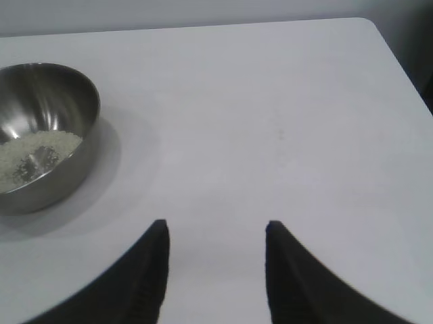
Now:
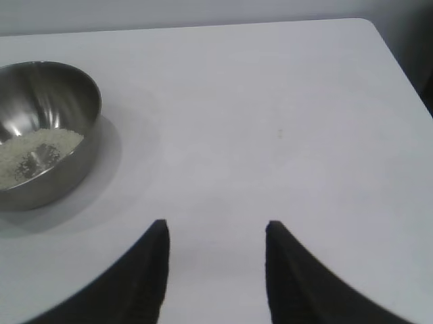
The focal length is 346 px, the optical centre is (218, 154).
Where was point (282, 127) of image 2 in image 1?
[282, 128]
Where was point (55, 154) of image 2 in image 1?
[53, 156]
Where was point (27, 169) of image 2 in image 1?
[25, 171]
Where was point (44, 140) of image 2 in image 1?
[43, 143]
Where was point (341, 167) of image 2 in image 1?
[342, 168]
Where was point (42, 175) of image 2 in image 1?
[41, 178]
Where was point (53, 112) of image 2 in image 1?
[51, 114]
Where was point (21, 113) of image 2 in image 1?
[19, 116]
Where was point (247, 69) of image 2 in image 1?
[247, 70]
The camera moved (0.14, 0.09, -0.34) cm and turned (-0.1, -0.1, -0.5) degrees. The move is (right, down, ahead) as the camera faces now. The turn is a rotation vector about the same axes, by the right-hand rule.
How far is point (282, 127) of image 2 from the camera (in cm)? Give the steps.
Same point in image 1: (282, 128)
Lens distortion: small
With the camera's turn undone = (282, 128) rotated by (0.1, 0.1, 0.5) degrees = (283, 128)
Shift in x = 283 − 282 = 1 px, too small to triangulate
Depth by eye ≈ 46.1 cm
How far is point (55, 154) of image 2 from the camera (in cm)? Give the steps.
Same point in image 1: (53, 156)
Lens distortion: small
With the camera's turn undone = (53, 156) rotated by (0.1, 0.1, 0.5) degrees = (54, 154)
Shift in x = 54 − 55 = -1 px, too small to triangulate
Depth by eye ≈ 45.8 cm
